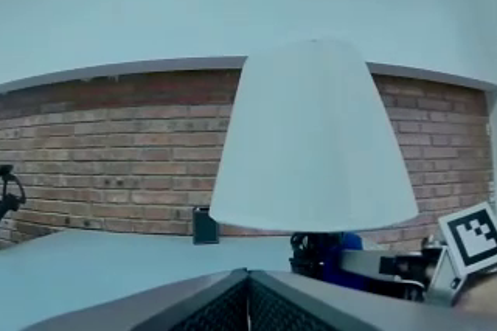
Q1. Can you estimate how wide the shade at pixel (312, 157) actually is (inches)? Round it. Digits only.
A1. 6

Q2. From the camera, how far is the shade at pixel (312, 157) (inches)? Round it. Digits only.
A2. 7

